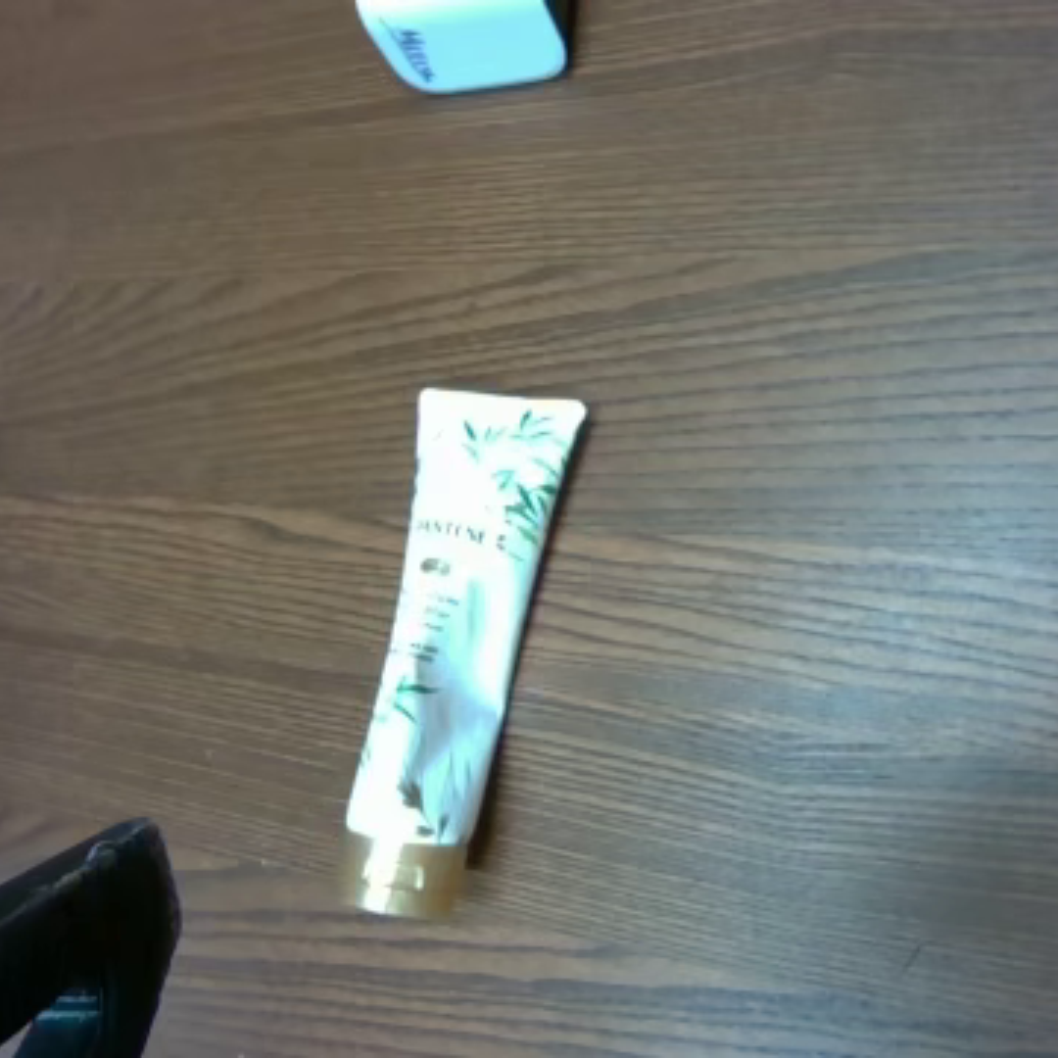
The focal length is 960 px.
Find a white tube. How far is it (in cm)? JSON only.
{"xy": [492, 439], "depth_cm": 40.0}
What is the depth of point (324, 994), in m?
0.411
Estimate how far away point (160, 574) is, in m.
0.480
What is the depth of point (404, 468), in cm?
44.2
